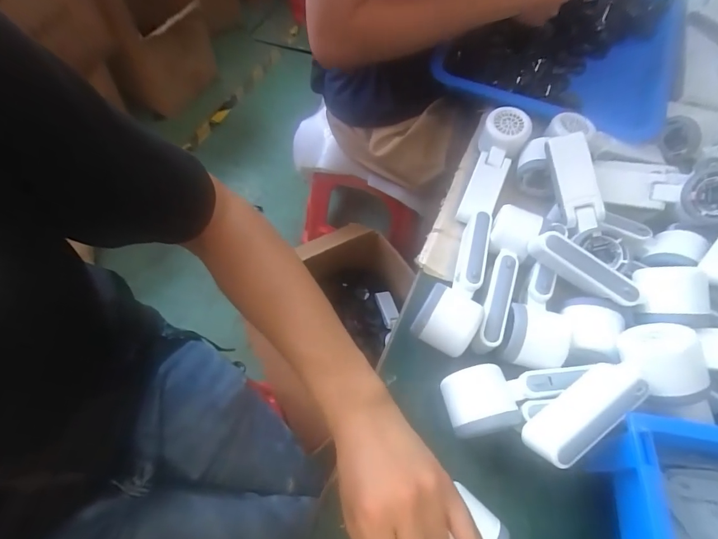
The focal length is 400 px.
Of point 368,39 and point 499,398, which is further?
point 368,39

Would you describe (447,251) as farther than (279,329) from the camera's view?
Yes

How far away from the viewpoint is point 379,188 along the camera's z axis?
864mm

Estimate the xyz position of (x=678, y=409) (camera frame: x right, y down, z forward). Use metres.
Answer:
(0.260, 0.114, 0.327)

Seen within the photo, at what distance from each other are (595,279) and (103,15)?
1358 millimetres

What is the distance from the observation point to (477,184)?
1.611 feet

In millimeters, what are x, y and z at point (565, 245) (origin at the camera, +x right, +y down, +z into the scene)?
(192, -23, 375)

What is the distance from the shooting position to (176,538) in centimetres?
39.6

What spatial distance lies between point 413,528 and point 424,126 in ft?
1.97

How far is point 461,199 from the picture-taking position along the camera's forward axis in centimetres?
48.9

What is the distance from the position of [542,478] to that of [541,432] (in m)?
0.07

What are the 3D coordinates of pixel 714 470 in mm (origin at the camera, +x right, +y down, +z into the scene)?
(287, 162, 325)

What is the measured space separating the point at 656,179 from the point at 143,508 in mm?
646

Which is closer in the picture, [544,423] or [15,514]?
[544,423]

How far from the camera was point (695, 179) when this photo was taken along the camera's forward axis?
419 mm

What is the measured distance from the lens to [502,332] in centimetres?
38.6

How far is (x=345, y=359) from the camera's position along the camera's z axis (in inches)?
13.43

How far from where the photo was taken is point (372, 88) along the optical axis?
642 mm

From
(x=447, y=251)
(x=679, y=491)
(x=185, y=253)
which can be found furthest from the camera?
(x=185, y=253)

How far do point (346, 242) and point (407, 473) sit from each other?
733 mm

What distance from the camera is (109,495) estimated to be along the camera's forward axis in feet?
1.34

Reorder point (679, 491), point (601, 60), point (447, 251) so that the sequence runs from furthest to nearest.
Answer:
point (601, 60) → point (447, 251) → point (679, 491)

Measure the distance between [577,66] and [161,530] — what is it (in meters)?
0.80
